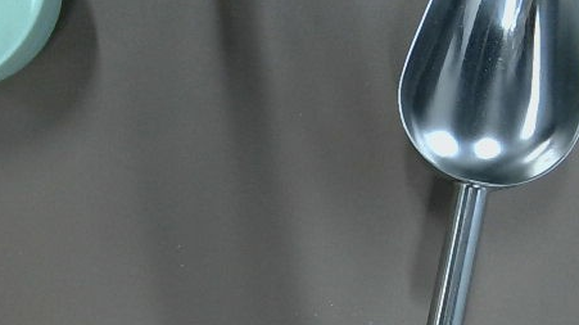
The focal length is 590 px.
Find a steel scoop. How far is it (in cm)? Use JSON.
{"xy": [497, 82], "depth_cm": 32.6}
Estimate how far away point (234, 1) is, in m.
0.359
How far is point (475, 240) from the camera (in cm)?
30.6
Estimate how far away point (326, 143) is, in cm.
35.7
